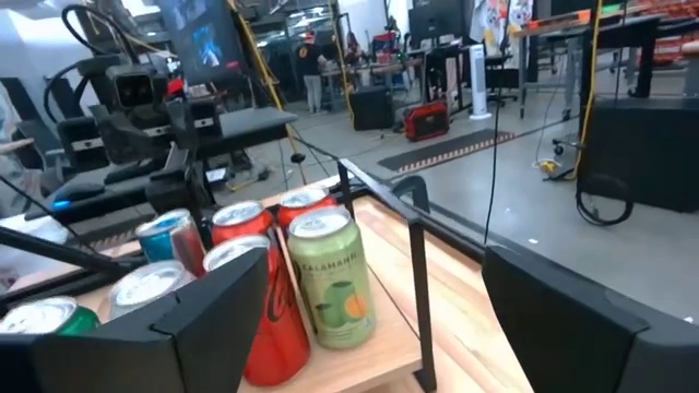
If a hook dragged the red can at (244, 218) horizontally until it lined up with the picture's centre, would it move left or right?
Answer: Right.
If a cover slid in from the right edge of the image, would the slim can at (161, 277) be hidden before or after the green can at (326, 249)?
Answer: After.
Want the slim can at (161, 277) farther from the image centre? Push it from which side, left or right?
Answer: Right.
